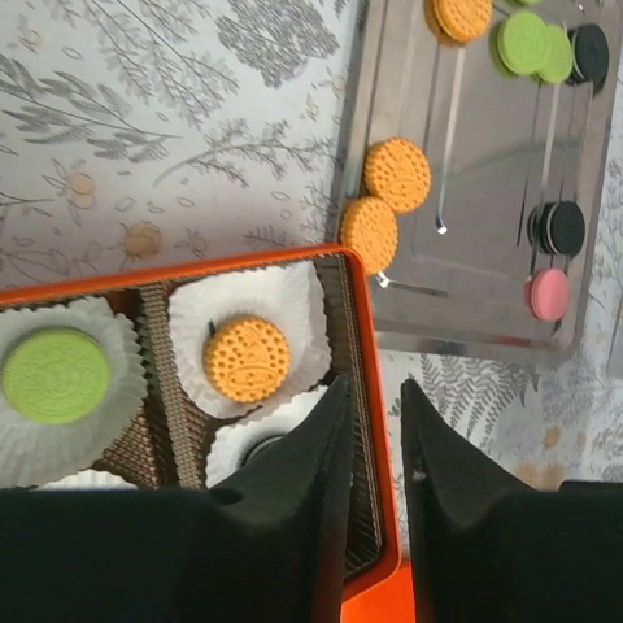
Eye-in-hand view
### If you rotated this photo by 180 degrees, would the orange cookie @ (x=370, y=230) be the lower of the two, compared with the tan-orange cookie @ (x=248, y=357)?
Yes

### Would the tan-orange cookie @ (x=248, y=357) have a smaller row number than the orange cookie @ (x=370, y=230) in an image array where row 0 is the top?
No

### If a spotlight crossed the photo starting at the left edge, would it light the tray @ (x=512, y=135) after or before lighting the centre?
After

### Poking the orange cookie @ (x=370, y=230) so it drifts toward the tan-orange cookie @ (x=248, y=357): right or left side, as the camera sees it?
Right

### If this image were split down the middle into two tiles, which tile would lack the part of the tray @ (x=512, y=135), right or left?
Left

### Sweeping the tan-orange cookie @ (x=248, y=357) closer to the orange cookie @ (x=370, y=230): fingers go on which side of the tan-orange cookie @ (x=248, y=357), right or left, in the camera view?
Left

